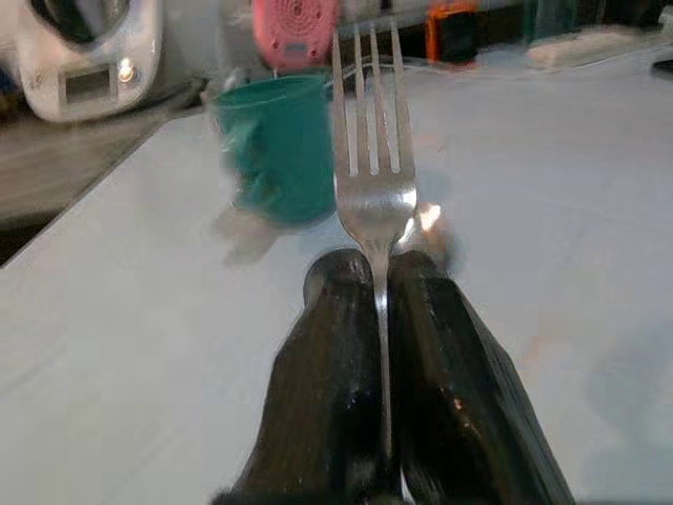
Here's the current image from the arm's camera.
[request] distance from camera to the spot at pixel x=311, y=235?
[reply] Its depth is about 27.8 cm.
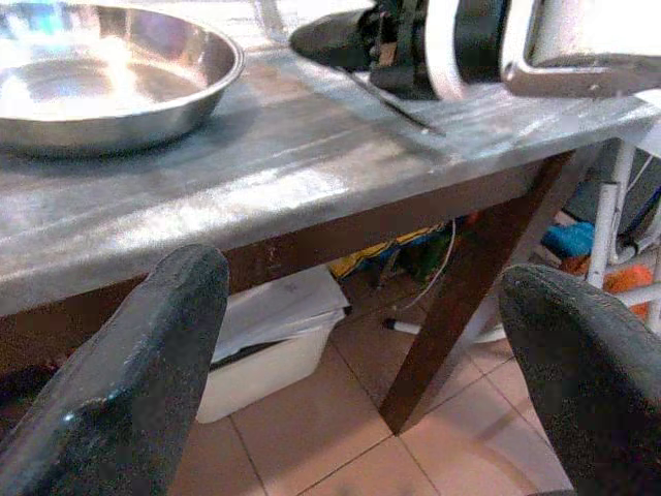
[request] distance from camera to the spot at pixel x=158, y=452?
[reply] Its depth is about 6.6 cm.
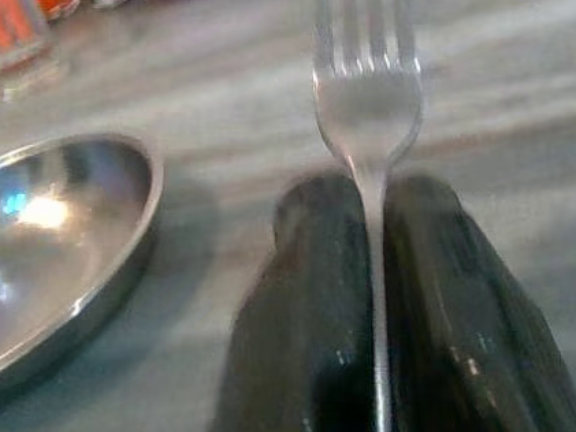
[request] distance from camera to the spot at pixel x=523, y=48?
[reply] Its depth is about 26.8 cm.
